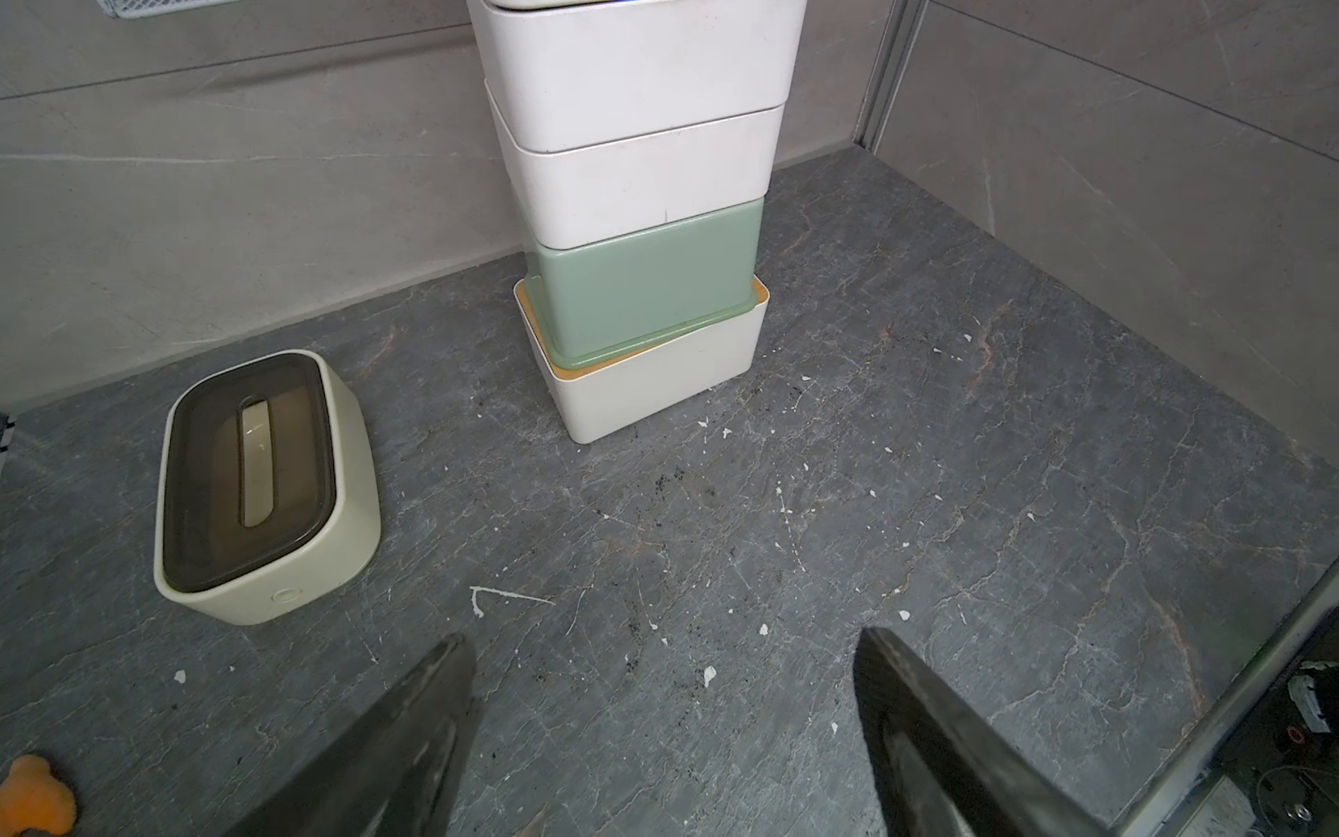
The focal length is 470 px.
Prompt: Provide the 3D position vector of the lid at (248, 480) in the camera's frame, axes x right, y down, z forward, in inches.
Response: -12.5, 2.2, 13.9

